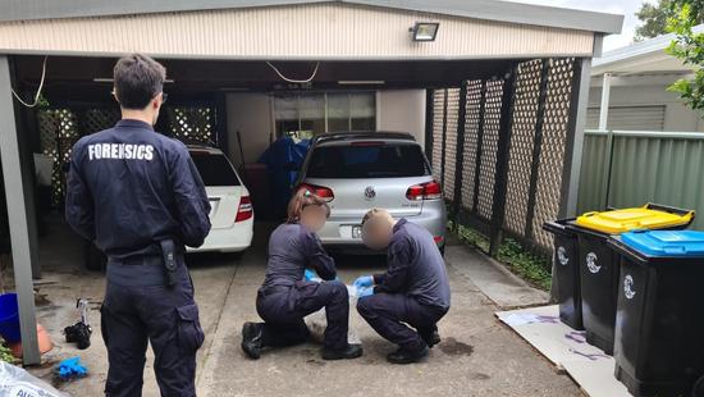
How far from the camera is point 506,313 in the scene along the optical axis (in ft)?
15.7

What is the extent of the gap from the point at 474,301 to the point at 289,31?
10.2 ft

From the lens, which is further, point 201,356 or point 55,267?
point 55,267

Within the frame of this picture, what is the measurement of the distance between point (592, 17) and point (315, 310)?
3.25 metres

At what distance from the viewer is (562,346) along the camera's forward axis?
403 centimetres

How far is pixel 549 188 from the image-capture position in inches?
237

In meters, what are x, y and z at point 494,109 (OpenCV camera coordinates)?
(1.98, -1.23, 7.35)

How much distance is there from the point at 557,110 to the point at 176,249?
15.5ft

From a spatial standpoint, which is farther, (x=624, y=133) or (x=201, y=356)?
(x=624, y=133)

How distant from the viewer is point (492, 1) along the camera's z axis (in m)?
4.10

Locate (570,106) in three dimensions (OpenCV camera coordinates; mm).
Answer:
(2055, -860, 5015)

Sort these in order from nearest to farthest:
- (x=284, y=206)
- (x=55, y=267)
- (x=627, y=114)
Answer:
(x=55, y=267)
(x=284, y=206)
(x=627, y=114)

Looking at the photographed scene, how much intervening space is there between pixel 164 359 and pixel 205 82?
18.9 feet

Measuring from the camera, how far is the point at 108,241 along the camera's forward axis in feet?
7.46

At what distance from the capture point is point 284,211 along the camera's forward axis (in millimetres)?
9496

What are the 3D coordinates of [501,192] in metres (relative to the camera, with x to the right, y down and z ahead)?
(1.98, -0.07, 7.00)

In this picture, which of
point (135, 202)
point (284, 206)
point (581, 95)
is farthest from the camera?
point (284, 206)

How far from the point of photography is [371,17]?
392 centimetres

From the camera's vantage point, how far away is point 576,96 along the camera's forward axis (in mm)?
4861

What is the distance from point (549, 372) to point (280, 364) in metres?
1.93

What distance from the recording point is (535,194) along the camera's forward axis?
6320 mm

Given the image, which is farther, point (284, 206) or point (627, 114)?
point (627, 114)

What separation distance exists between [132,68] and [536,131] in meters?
5.02
